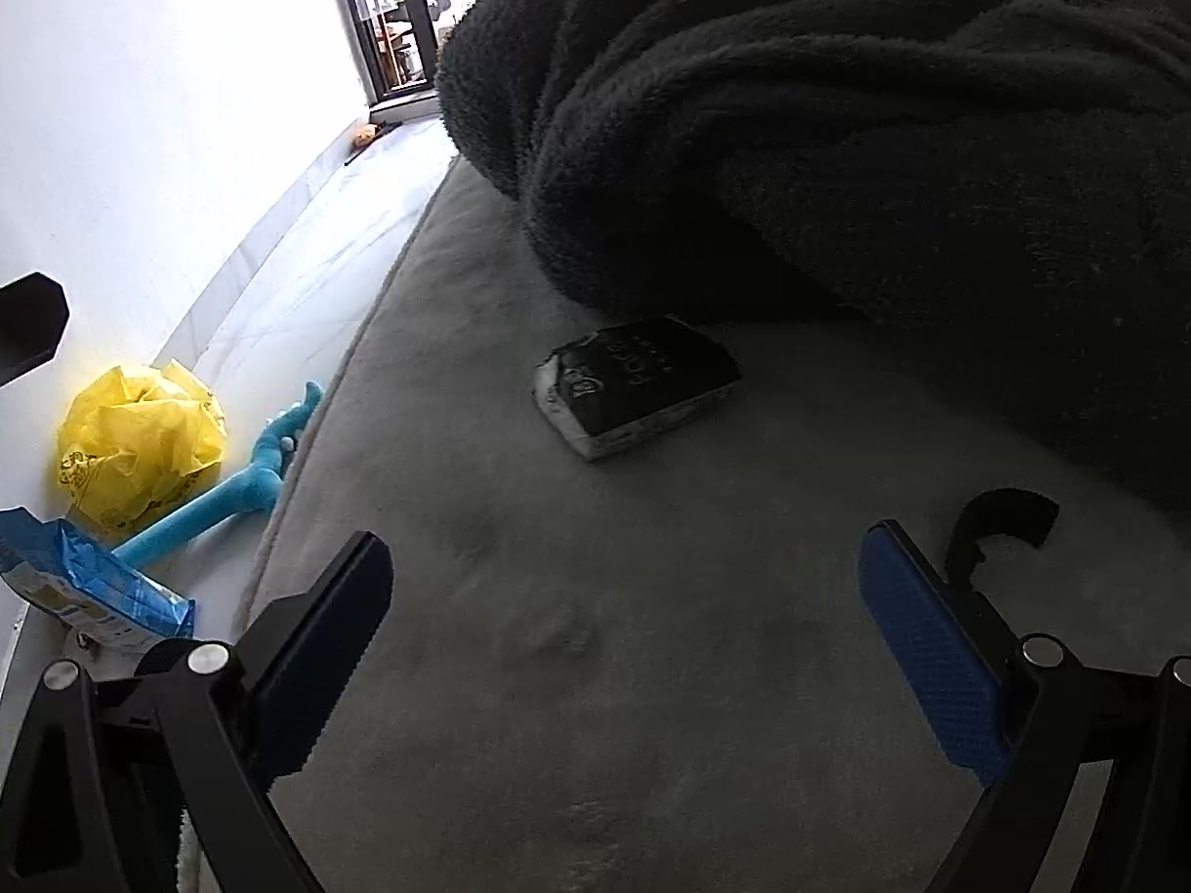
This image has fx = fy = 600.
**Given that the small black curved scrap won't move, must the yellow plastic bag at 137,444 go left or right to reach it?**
right

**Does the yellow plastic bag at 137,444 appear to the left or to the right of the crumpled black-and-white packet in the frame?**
left

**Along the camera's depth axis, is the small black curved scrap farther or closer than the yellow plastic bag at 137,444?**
closer

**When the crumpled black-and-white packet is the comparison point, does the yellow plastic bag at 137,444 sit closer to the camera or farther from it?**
farther

